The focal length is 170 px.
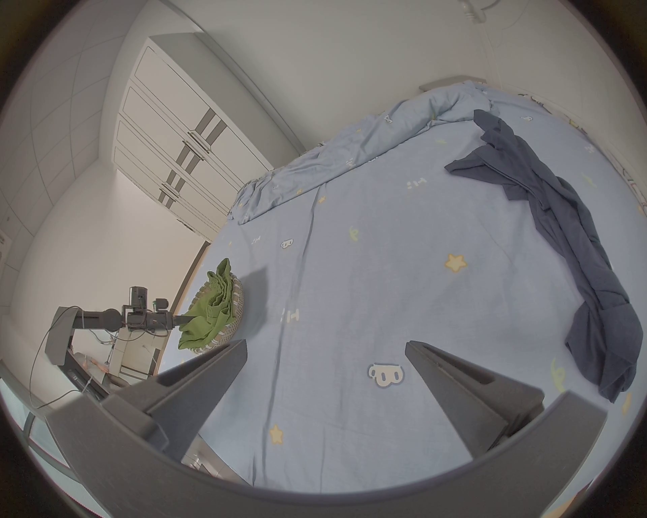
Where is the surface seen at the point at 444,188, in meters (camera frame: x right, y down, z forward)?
(0.271, -0.159, 0.326)

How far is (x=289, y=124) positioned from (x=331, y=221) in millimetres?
1422

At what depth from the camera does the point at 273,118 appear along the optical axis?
4.152ft

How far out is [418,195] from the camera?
0.36 metres

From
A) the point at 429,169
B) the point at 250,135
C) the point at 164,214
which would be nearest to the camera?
the point at 429,169

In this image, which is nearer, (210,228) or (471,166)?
(471,166)

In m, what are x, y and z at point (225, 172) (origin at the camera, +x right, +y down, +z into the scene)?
(-0.810, -0.720, 1.250)

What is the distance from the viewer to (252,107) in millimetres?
1081

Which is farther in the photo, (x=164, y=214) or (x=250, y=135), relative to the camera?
(x=164, y=214)

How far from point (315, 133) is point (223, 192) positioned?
1.01 meters

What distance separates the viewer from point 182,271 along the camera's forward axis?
2.90 m

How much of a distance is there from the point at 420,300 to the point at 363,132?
666mm

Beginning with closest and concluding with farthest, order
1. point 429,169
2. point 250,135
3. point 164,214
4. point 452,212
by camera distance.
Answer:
point 452,212, point 429,169, point 250,135, point 164,214

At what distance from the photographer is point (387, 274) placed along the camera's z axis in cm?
30.2

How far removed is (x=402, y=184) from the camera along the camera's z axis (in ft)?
1.33

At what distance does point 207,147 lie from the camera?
105.0 centimetres

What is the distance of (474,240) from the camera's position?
0.776 ft

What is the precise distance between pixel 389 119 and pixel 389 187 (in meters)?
0.36

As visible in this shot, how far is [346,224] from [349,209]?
5.6 cm

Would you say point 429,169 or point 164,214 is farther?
point 164,214

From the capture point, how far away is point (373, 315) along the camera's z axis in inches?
10.75

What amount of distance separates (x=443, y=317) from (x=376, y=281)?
0.13m

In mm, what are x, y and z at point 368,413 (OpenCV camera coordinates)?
(63, 215, 190)
